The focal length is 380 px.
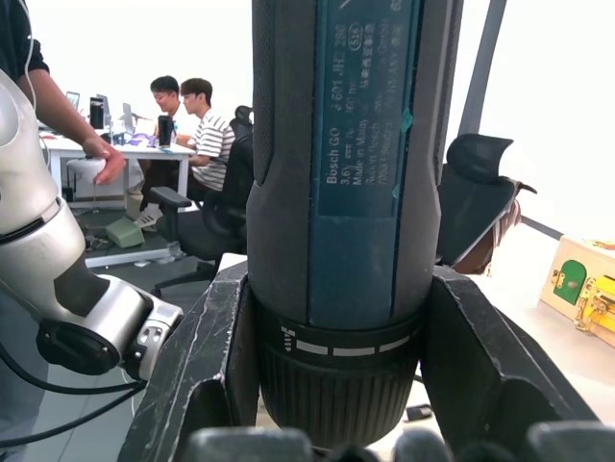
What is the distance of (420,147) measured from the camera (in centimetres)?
6.3

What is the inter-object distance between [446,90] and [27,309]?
0.339 m

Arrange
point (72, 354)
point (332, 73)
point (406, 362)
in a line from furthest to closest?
1. point (72, 354)
2. point (406, 362)
3. point (332, 73)

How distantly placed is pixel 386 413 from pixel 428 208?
47 mm

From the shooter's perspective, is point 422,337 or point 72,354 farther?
point 72,354

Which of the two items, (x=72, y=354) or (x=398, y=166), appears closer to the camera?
(x=398, y=166)

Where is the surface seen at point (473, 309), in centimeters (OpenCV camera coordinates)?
(2.9, 1.5, 6.8)

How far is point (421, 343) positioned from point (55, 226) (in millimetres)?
285

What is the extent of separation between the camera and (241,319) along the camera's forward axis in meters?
0.067

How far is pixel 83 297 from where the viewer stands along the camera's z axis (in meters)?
0.292

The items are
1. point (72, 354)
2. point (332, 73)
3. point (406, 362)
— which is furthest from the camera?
point (72, 354)

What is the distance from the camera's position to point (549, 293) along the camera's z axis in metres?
0.694

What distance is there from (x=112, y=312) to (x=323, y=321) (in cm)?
28.3

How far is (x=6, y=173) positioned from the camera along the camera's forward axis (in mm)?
239

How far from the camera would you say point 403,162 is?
0.062m

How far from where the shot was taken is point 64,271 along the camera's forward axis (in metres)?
0.281

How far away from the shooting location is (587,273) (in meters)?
0.635

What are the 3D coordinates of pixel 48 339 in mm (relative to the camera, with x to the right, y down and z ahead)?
(-202, 87, 288)

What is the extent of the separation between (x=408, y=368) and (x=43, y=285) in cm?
29.1

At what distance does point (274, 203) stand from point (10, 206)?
264mm

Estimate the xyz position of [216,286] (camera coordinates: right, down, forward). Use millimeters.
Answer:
(-19, 12, 76)

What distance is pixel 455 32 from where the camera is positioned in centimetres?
6.2
